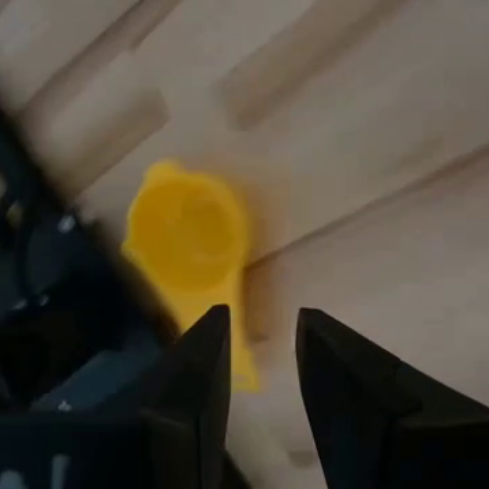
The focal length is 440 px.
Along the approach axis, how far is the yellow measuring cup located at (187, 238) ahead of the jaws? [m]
That'd be 0.138 m.
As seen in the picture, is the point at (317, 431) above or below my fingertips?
The point at (317, 431) appears below the fingertips in the picture.
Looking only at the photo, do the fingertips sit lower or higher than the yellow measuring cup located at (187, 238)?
The fingertips are lower in the photo.
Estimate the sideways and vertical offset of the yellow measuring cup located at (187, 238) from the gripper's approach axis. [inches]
Go 1.3 in left and 0.9 in down.
